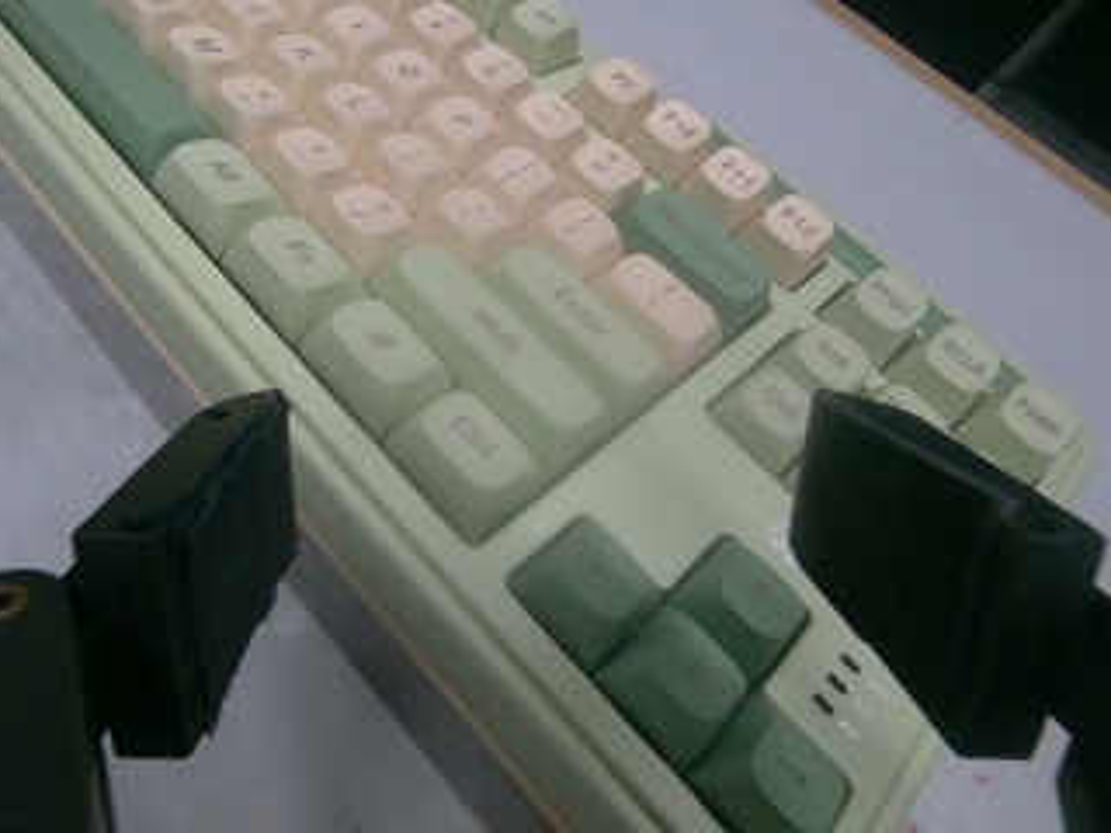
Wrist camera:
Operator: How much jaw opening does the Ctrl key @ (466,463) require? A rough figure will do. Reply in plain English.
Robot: Somewhere near 2 cm.
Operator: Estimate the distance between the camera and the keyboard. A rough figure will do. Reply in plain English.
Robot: Roughly 15 cm.
